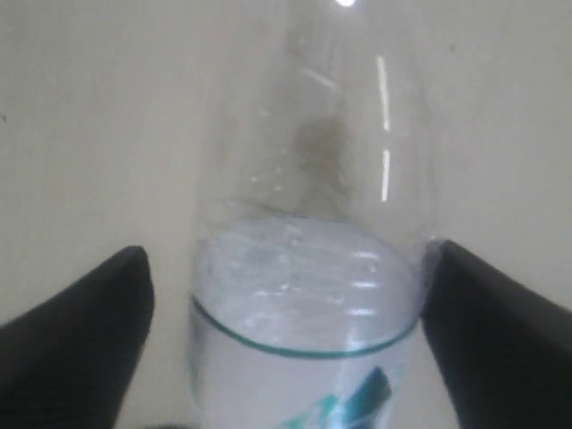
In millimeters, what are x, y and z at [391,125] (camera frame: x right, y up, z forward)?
(34, 22, 139)

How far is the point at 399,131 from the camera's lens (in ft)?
0.457

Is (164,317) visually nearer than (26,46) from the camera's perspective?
No

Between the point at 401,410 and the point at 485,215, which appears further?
the point at 401,410

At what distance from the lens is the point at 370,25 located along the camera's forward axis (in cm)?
12.9

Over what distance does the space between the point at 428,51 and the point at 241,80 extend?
0.186ft

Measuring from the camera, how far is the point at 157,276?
0.166m

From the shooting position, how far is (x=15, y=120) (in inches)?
5.86

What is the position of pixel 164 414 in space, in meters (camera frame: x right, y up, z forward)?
(-0.052, -0.095, 0.192)

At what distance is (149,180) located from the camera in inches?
5.97

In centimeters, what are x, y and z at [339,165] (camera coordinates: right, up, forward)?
(1.8, 1.0, 14.5)

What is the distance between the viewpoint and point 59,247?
165 millimetres

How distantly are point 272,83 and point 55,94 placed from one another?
71mm

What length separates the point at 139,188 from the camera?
0.502 ft

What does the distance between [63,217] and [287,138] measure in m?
0.087

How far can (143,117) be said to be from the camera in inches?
5.68

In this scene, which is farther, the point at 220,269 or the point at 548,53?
the point at 220,269

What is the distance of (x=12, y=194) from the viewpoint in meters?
0.159

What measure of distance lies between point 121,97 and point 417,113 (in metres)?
0.094

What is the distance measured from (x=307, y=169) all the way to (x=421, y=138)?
3.7cm

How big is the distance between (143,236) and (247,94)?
0.064 m
